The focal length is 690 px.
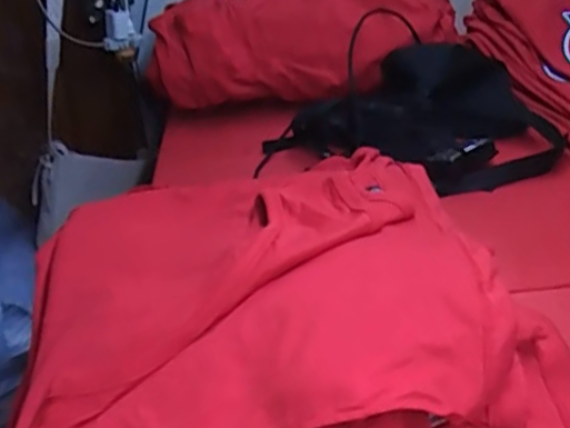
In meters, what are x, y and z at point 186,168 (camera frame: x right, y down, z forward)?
(-0.144, -0.066, 1.006)

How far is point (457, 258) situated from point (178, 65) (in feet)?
2.37

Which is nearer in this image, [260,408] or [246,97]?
[260,408]

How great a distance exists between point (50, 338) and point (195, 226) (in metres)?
0.16

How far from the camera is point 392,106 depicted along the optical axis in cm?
94.0

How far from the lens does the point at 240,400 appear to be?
17.16 inches

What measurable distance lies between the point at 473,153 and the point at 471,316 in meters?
0.50

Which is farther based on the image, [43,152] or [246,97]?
[43,152]

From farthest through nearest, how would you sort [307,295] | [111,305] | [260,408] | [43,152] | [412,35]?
1. [43,152]
2. [412,35]
3. [111,305]
4. [307,295]
5. [260,408]

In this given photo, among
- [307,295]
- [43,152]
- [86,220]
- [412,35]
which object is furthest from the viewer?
[43,152]

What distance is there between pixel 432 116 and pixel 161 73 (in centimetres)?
44.1

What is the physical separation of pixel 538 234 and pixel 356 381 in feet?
1.55

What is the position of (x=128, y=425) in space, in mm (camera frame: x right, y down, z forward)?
(-102, 138, 451)

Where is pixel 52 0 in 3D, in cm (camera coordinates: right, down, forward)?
(-39.5, -36.3, 117.5)

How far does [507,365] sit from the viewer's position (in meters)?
0.44

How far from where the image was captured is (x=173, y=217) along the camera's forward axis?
2.139 feet

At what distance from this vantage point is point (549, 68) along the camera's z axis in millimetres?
1035

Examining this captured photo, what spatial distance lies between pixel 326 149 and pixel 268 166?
0.304ft

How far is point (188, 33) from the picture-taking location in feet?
3.59

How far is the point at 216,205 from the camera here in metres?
0.66

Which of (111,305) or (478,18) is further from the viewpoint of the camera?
(478,18)

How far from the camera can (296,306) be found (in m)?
0.48

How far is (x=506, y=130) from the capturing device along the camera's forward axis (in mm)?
980
